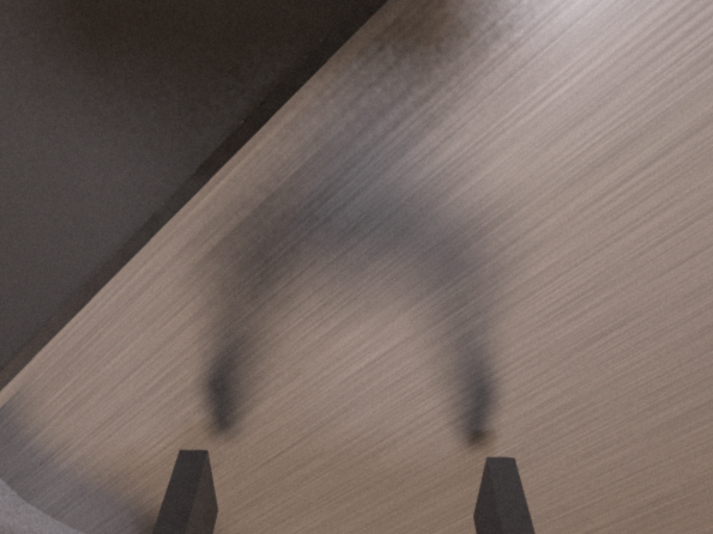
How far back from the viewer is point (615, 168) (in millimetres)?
97

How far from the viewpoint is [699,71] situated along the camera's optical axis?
8.8 cm

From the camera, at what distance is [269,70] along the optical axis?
0.302ft

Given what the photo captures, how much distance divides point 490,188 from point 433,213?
11 millimetres

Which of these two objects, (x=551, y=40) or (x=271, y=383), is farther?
(x=271, y=383)

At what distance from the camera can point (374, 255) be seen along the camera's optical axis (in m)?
0.108

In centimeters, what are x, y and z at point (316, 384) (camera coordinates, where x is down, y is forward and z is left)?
(2.6, 12.8, 0.9)

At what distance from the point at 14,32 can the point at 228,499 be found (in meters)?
0.119

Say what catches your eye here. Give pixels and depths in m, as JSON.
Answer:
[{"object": "tray", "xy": [418, 298], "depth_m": 0.114}]

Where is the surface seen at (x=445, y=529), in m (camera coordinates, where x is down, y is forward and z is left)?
(0.073, 0.160, -0.025)

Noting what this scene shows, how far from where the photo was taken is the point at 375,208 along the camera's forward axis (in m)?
0.103

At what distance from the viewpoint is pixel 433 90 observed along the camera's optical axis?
3.56 inches

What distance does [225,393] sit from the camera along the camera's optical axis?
13.0cm

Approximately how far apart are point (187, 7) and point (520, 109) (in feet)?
0.176

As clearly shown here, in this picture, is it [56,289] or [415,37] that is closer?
[415,37]

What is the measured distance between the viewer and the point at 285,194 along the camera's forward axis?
10.1 centimetres
